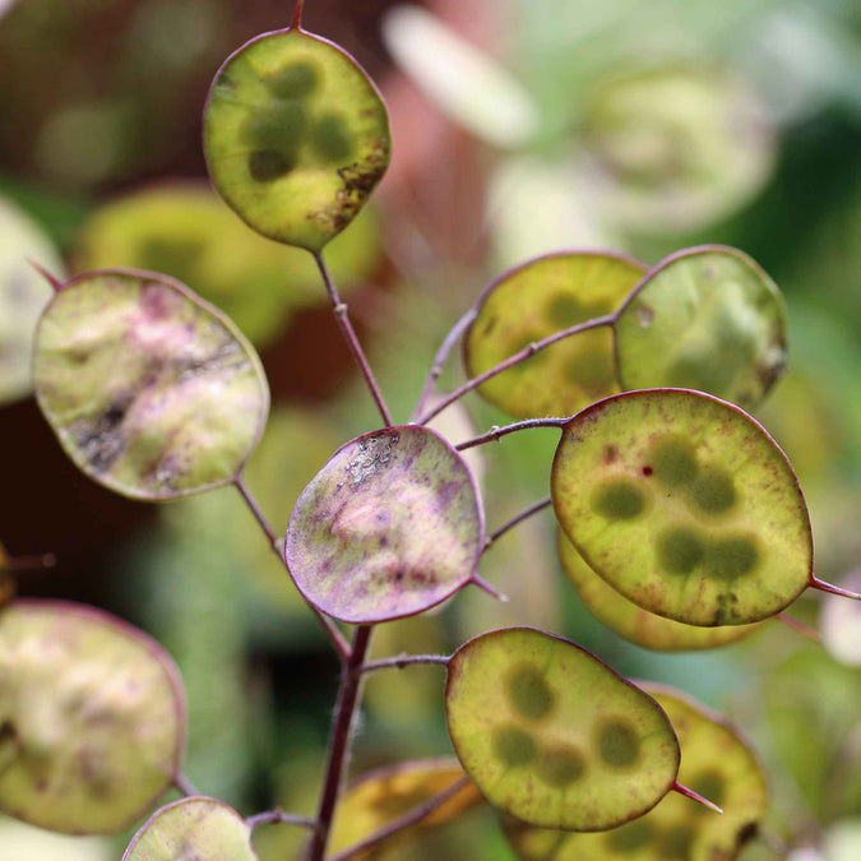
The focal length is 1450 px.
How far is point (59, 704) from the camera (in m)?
0.232
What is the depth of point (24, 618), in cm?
23.5
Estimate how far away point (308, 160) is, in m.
0.214
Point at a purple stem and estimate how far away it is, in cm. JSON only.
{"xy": [514, 360], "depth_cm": 22.0}
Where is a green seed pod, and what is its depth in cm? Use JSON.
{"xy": [684, 507], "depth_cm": 19.7}
